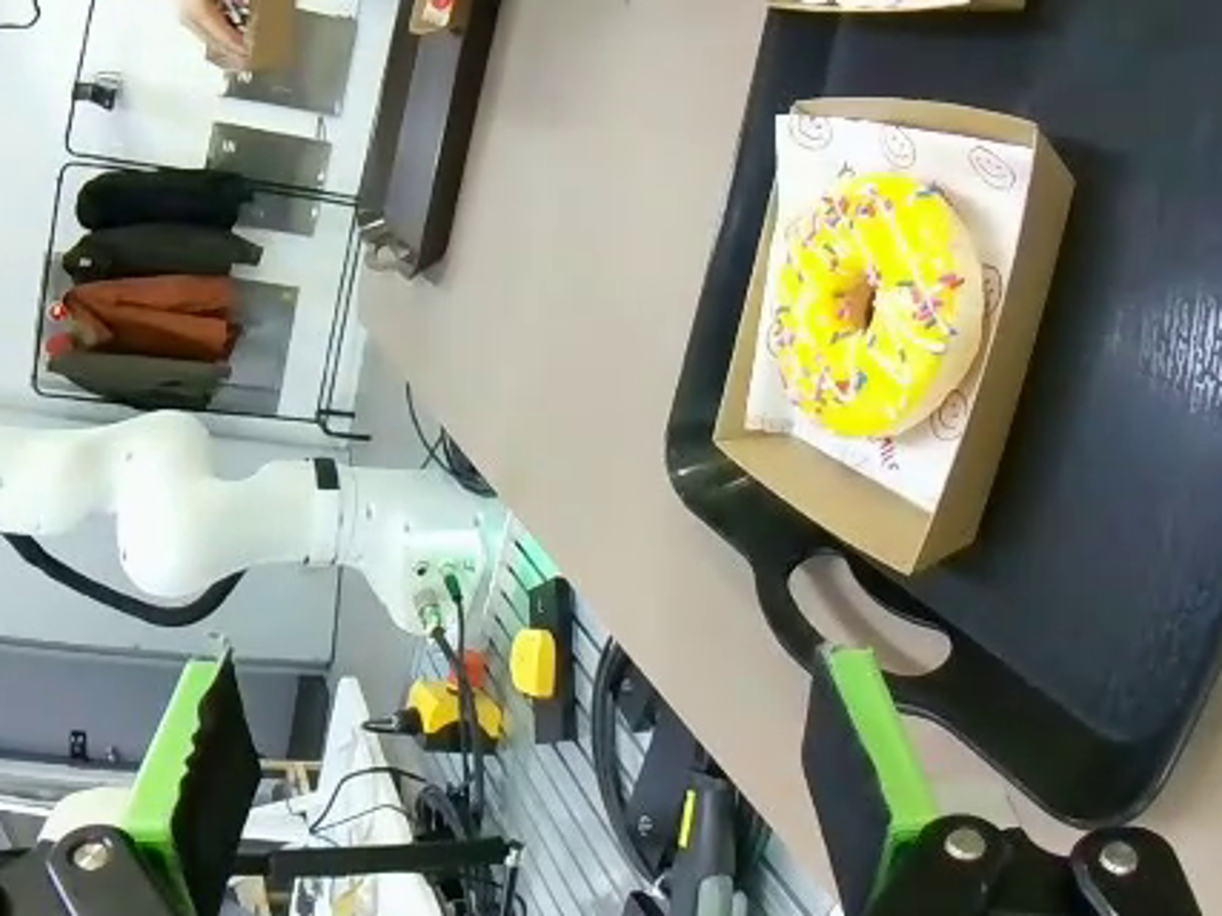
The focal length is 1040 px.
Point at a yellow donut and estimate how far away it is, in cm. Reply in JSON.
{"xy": [880, 322], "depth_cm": 33.0}
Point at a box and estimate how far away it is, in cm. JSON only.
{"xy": [905, 536], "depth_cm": 32.1}
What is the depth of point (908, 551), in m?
0.314
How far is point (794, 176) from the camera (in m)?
0.382
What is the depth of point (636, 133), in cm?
59.7
